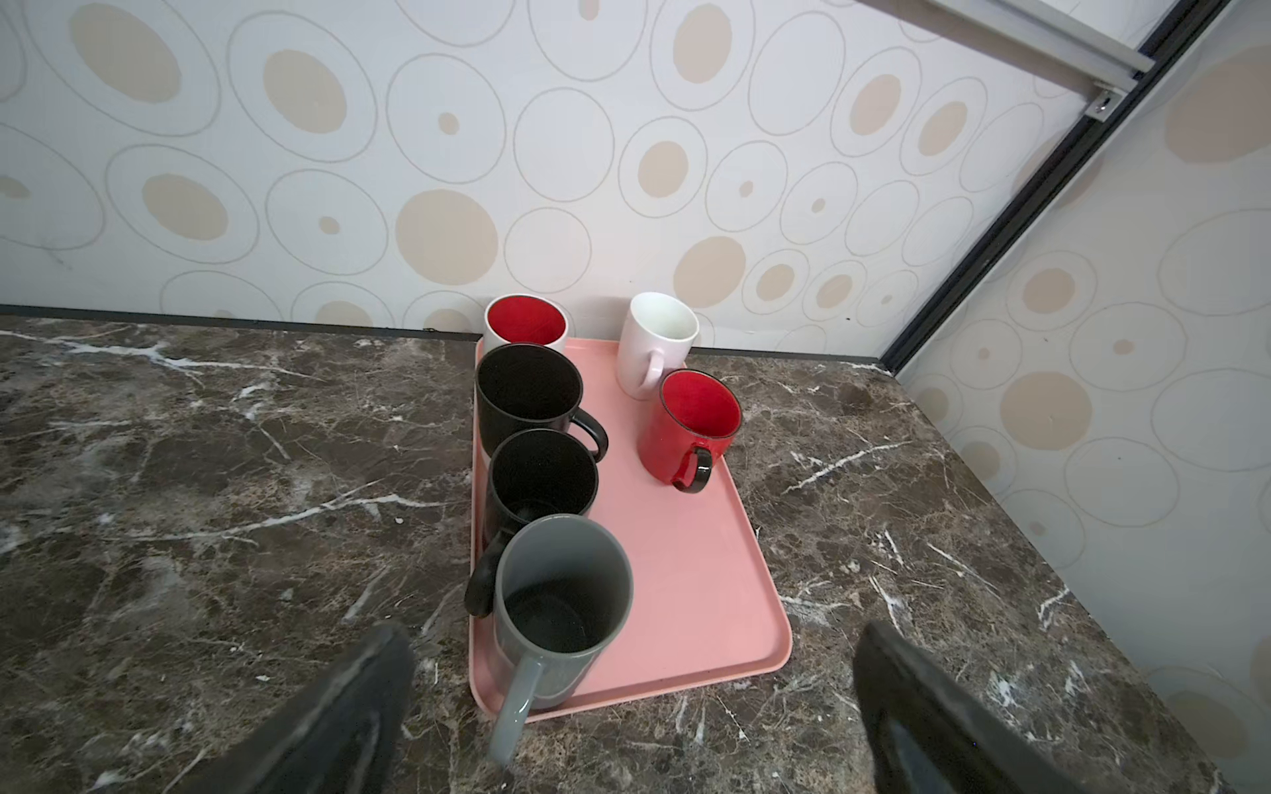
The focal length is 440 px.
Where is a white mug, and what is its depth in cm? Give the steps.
Position in the image: (672, 321)
Endpoints: (621, 337), (685, 357)
Apparent size = √((685 - 621)² + (357 - 337)²) = 67 px
Physical size ≈ 7.4 cm
Depth = focal length × physical size / apparent size = 440 × 7.4 / 67 = 48.6 cm
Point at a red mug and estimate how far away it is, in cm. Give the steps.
Position in the image: (704, 437)
Endpoints: (656, 477), (716, 378)
Apparent size = √((716 - 656)² + (477 - 378)²) = 116 px
Physical size ≈ 11.6 cm
Depth = focal length × physical size / apparent size = 440 × 11.6 / 116 = 44.0 cm
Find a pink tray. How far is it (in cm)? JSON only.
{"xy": [708, 626], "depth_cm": 38.3}
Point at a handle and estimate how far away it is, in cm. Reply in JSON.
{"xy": [695, 486], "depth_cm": 41.0}
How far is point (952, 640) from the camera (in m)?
0.44
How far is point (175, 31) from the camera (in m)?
0.33
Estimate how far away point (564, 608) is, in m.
0.35
